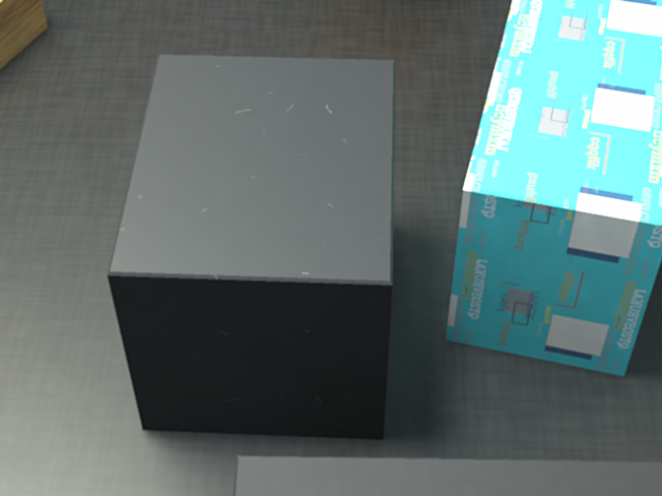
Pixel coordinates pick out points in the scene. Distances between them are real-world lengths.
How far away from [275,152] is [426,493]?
11.8 centimetres

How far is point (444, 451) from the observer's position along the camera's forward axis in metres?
0.376

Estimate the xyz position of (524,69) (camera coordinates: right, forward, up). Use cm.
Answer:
(6.5, 38.7, 6.0)

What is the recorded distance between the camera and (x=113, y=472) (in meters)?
0.371

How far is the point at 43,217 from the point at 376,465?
20.6 cm

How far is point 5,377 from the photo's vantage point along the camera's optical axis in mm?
396

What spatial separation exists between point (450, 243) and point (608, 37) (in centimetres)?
9.6

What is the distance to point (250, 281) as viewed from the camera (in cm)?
32.1

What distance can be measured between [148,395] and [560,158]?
150 millimetres

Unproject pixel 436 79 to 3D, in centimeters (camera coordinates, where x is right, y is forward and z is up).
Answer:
(4.6, 50.2, 7.4)

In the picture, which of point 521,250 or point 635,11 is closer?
point 521,250

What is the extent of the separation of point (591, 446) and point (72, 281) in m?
0.195

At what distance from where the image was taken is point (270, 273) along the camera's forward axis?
321mm

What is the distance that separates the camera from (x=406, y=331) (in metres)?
0.409

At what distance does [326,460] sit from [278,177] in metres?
0.091

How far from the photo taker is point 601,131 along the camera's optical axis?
0.366 m

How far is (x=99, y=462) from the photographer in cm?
37.3

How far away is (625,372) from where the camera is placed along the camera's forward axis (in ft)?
1.291

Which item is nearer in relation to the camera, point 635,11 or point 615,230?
point 615,230

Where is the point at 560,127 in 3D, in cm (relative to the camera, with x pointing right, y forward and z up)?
(7.3, 36.7, 3.9)
